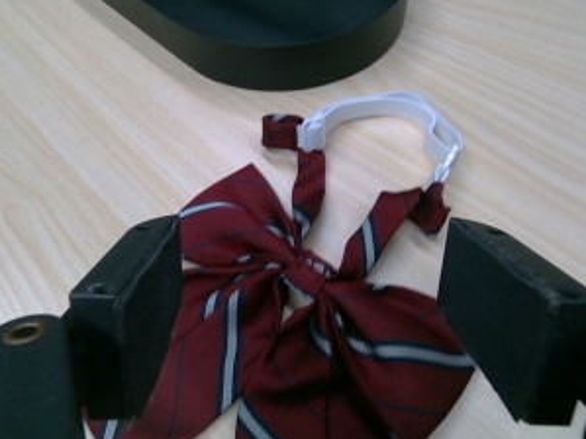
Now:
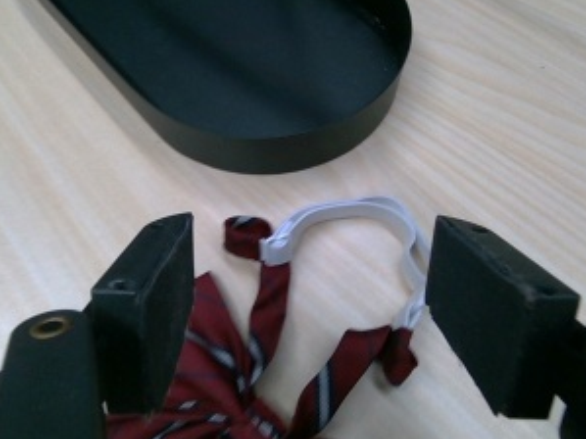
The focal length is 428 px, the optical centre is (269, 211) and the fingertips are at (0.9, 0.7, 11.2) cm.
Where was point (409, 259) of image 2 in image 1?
[432, 136]
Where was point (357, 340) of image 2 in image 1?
[391, 200]
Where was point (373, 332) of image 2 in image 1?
[404, 194]
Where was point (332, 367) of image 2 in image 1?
[372, 220]
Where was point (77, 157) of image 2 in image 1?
[120, 91]
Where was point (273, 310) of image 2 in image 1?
[313, 187]
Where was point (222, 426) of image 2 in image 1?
[278, 270]
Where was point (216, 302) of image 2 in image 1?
[260, 185]
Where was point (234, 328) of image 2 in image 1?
[279, 205]
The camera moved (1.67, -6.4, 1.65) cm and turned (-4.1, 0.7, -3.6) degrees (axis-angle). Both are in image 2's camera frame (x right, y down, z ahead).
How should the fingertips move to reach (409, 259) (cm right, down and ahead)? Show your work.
In image 1: (432, 136)
Lens distortion: small
With the camera's turn undone = (432, 136) rotated by (4.1, -0.7, 3.6) degrees = (434, 115)
Shift in y = 115 - 259 = -144 px
Pixels from centre = 115 - 211 = -96 px
Depth = (focal length × move down - pixels from centre × move ahead) / shift = (428 × (-6.4) - (-96) × 1.65) / (-144) = (-2739.2 - (-158.4)) / (-144) = -2580.8 / (-144) = 17.9 cm
Right of the camera = (x - centre x) × depth / focal length = (409 - 269) × 17.9 / 428 = 5.9 cm
Down from the camera = (y - centre y) × depth / focal length = (259 - 211) × 17.9 / 428 = 2.0 cm
From the fingertips = (right, down, depth) - fingertips = (5.9, 2.0, 17.9) - (0.9, 0.7, 11.2) = (5.0, 1.3, 6.7) cm
Would the fingertips close on that exact spot? no
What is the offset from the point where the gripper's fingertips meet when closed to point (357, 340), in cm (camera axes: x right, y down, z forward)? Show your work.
In image 1: (391, 200)
Lens distortion: small
With the camera's turn undone = (391, 200) rotated by (4.1, -0.7, 3.6) degrees = (387, 177)
Shift in y = 177 - 340 = -163 px
Pixels from centre = 177 - 211 = -34 px
Depth = (focal length × move down - pixels from centre × move ahead) / shift = (428 × (-6.4) - (-34) × 1.65) / (-163) = (-2739.2 - (-56.1)) / (-163) = -2683.1 / (-163) = 16.5 cm
Right of the camera = (x - centre x) × depth / focal length = (357 - 269) × 16.5 / 428 = 3.4 cm
Down from the camera = (y - centre y) × depth / focal length = (340 - 211) × 16.5 / 428 = 5.0 cm
From the fingertips = (right, down, depth) - fingertips = (3.4, 5.0, 16.5) - (0.9, 0.7, 11.2) = (2.5, 4.3, 5.3) cm
Would the fingertips close on that exact spot? no
